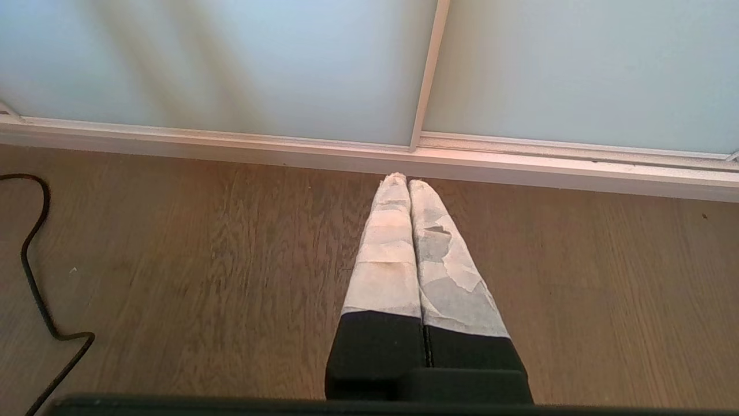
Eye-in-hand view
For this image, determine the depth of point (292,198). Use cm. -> Looks like 80.5 cm.
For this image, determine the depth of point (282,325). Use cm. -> Looks like 69.1 cm.
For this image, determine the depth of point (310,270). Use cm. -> Looks like 73.9 cm.
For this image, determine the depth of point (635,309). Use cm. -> Looks like 74.7 cm.
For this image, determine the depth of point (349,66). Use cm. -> Looks like 59.3 cm.
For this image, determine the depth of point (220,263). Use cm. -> Looks like 73.6 cm.
